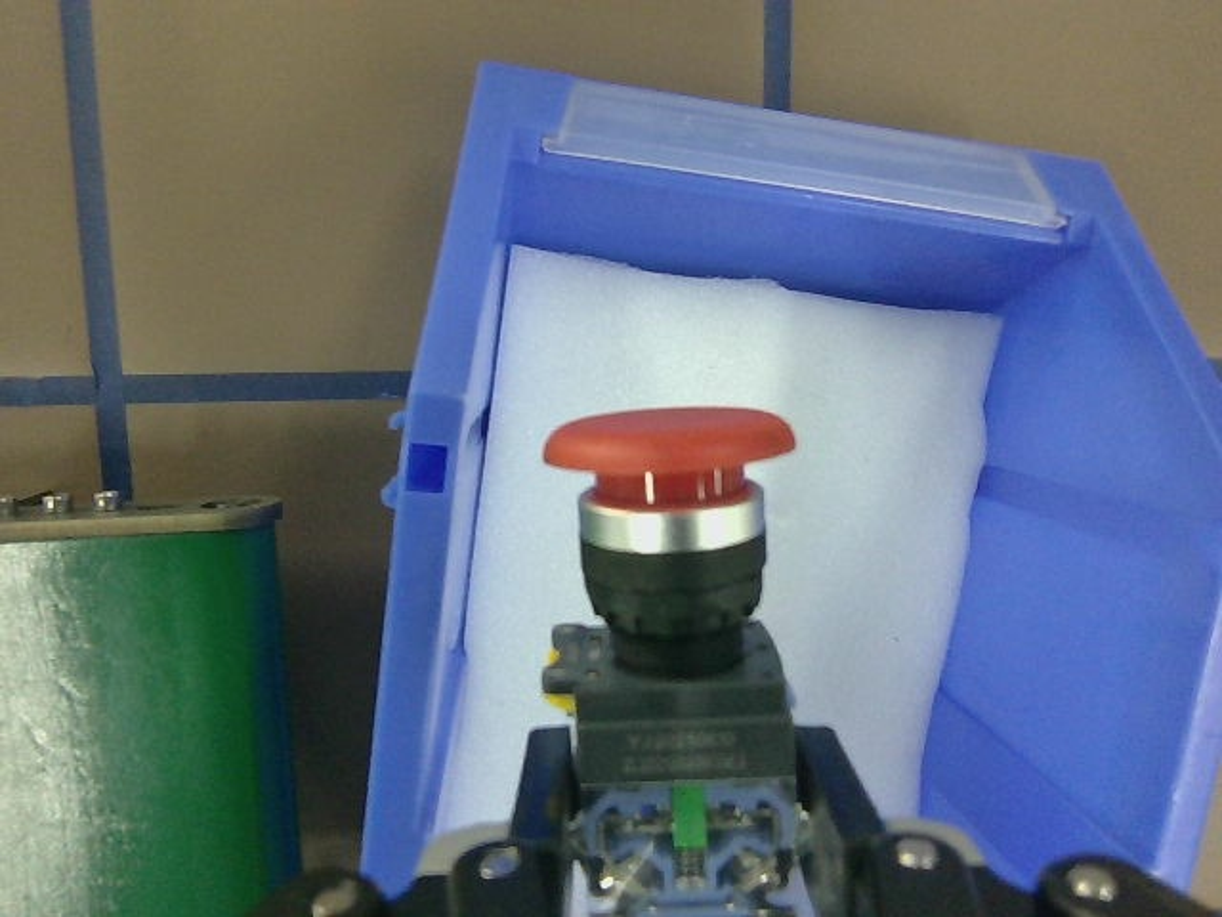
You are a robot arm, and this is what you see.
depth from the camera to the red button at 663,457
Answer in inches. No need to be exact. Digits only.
5
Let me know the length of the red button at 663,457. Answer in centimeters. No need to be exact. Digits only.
3
